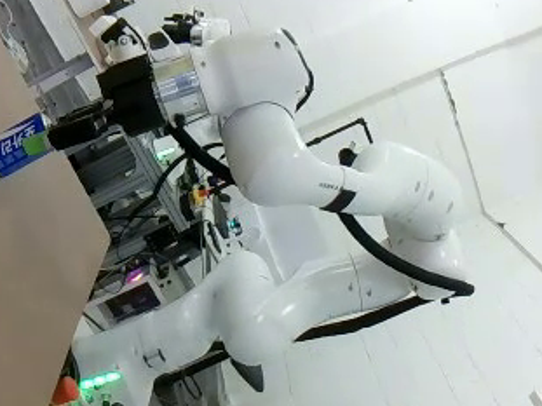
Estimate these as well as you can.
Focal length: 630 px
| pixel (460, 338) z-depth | 3.791 meters |
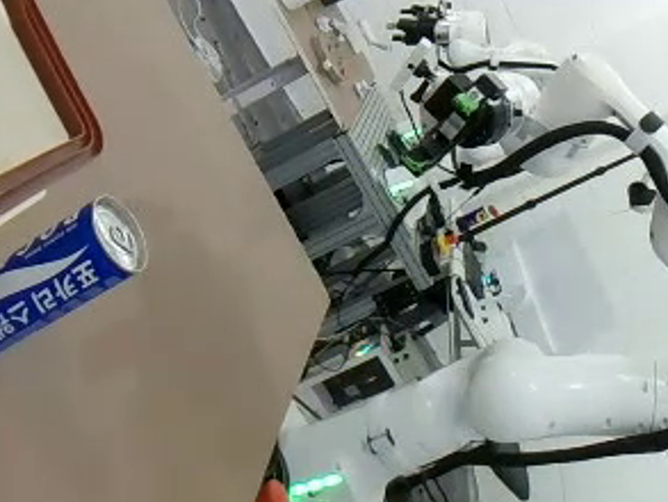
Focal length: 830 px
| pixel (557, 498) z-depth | 4.036 meters |
